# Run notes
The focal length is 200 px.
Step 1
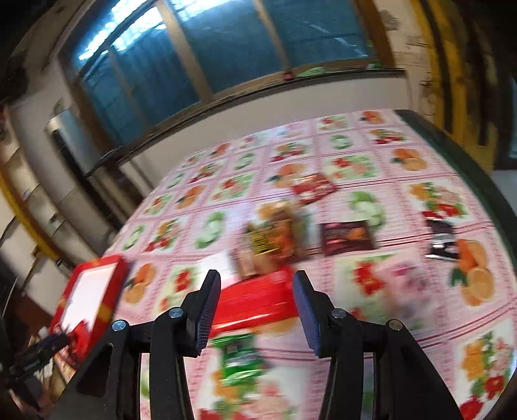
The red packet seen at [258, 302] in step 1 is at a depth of 18.6 centimetres.
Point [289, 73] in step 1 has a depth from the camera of 97.1 centimetres.
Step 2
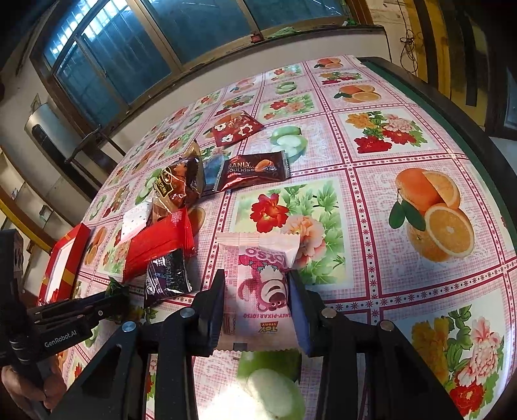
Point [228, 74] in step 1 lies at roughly 111.0 centimetres from the camera.
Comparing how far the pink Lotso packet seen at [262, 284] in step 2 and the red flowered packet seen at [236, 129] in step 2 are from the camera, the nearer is the pink Lotso packet.
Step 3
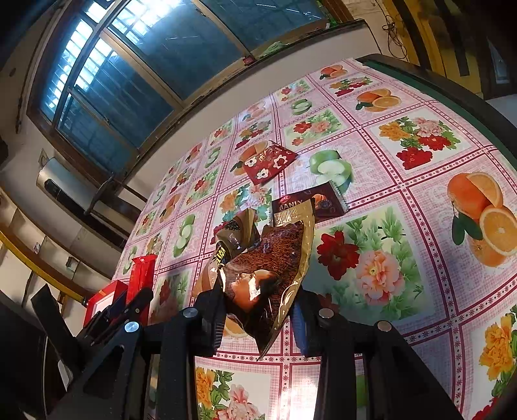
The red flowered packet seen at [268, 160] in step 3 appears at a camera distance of 26.3 centimetres.
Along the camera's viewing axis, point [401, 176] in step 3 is 14.5 centimetres out.
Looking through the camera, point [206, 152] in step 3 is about 53.4 centimetres away.
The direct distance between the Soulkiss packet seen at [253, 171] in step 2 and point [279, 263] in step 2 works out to 11.0 centimetres.
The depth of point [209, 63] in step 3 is 98.8 centimetres.
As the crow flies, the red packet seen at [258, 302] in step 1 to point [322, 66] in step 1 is 134.9 centimetres.
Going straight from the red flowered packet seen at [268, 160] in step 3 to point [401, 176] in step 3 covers 17.2 centimetres.
